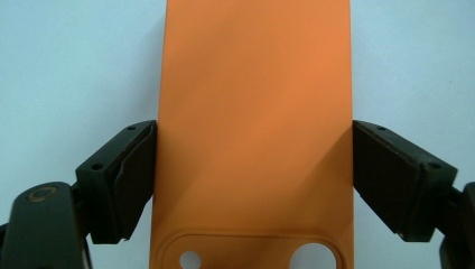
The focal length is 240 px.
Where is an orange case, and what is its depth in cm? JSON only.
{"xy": [252, 198], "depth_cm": 8.2}
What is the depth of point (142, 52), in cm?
13.5
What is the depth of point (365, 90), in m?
0.14
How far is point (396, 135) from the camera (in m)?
0.08
